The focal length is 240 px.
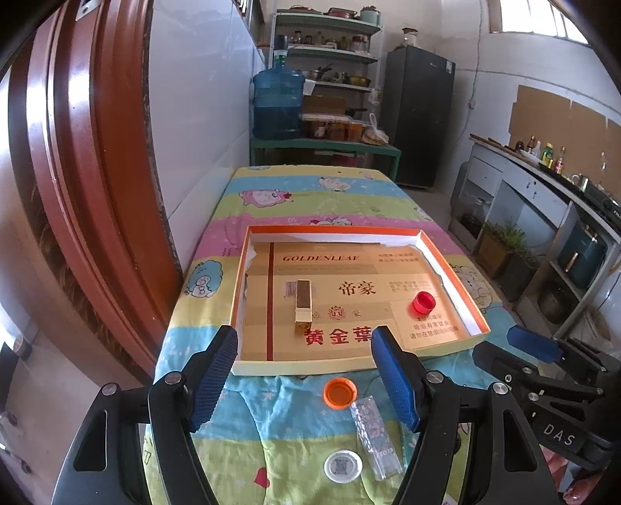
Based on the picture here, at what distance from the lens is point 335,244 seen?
0.39 meters

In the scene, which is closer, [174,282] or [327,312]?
[327,312]

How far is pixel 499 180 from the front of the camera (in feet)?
3.31

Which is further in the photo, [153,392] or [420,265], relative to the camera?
[420,265]

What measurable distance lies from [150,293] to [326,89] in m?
2.44

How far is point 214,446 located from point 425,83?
8.355ft

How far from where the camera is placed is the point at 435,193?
7.194ft

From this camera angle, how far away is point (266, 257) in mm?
350

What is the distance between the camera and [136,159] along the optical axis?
0.19 m

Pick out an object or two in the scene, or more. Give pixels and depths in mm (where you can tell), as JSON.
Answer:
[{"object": "small gold box", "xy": [303, 307], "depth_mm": 258}, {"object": "red bottle cap", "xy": [422, 302], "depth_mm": 290}, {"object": "printed code", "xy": [344, 466], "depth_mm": 147}, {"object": "orange bottle cap", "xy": [340, 392], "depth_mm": 202}, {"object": "clear patterned lighter", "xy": [375, 436]}]

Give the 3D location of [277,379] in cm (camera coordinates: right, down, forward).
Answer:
(-2.7, 10.7, 20.9)

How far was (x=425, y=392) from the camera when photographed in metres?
0.07

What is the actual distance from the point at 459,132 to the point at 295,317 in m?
2.57

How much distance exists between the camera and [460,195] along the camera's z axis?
1.41m

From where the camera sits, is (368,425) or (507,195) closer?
(368,425)

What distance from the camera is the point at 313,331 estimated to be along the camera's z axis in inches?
10.13

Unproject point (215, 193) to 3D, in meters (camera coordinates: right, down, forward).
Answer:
(-0.211, -0.171, 0.515)

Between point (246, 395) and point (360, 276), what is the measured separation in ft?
0.70
